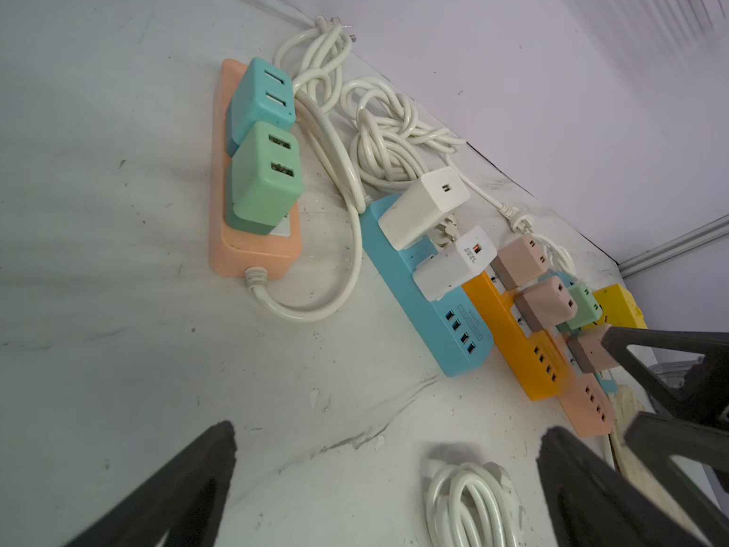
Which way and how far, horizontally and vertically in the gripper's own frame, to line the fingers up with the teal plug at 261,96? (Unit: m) 0.073 meters left, then 0.087 meters up
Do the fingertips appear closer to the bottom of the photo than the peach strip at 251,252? Yes
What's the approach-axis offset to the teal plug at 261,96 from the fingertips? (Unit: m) 0.137 meters
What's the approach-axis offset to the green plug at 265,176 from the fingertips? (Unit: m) 0.097 meters
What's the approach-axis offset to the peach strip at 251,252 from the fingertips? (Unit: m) 0.107 meters
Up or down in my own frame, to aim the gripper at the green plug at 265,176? Up
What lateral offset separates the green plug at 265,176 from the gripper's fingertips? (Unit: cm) 6.3 centimeters left
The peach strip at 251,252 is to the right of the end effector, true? No
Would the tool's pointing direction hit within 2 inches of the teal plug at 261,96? No
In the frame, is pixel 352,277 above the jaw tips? Yes
